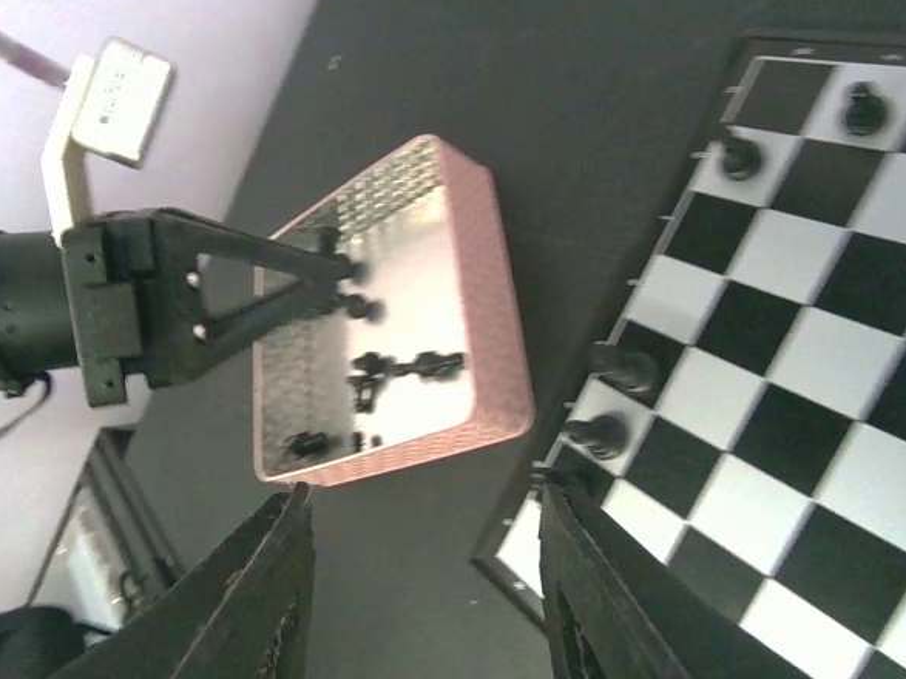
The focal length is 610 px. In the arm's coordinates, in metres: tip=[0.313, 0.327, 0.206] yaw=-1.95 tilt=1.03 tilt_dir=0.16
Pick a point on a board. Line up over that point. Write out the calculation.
Board: pixel (760, 477)
Going straight down, the gripper lands at: (744, 534)
Error right in the image ≈ 0.008 m
Error up in the image ≈ 0.019 m
Image right, in the arm's axes = (cos(yaw), sin(yaw)) = (cos(-1.95), sin(-1.95)) = (-0.370, -0.929)
Image up, in the arm's axes = (-sin(yaw), cos(yaw)) = (0.929, -0.370)
Move = error right × image right + error up × image up = 0.008 × (-0.370, -0.929) + 0.019 × (0.929, -0.370) = (0.015, -0.014) m
New position = tip + move = (0.313, 0.327) + (0.015, -0.014) = (0.328, 0.313) m
Distance to move = √(0.015² + (-0.014)²) = 0.021 m
Already lined up (within 0.02 m)? 0.021 ≥ 0.02, so no
